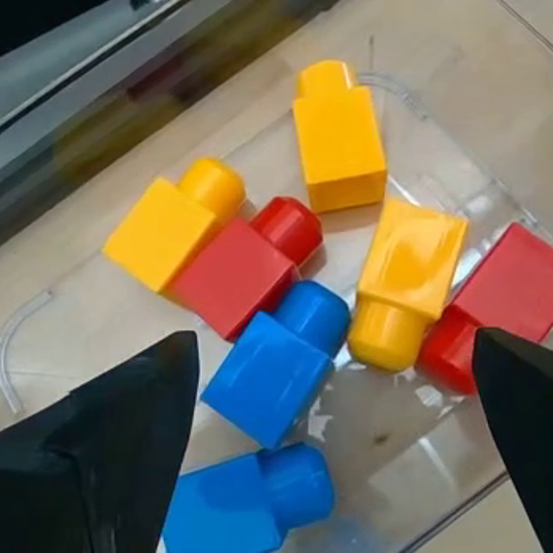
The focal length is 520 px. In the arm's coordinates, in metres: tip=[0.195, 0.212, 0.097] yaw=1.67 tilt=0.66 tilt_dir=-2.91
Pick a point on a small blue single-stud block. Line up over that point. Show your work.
Small blue single-stud block: at (262, 386)
Spot straight below the gripper: (339, 397)
Offset right in the image ≈ -0.026 m
Offset up in the image ≈ 0.002 m
Image right, in the arm's axes = (cos(yaw), sin(yaw)) = (cos(1.67), sin(1.67)) = (-0.099, 0.995)
Image up, in the arm's axes = (-sin(yaw), cos(yaw)) = (-0.995, -0.099)
Move = offset right × image right + offset up × image up = -0.026 × (-0.099, 0.995) + 0.002 × (-0.995, -0.099) = (0.001, -0.026) m
Goal = tip + move = (0.195, 0.212) + (0.001, -0.026) = (0.196, 0.186) m
Distance to move = √(0.001² + (-0.026)²) = 0.026 m
Lined up before moving (within 0.02 m)? 0.026 ≥ 0.02, so no
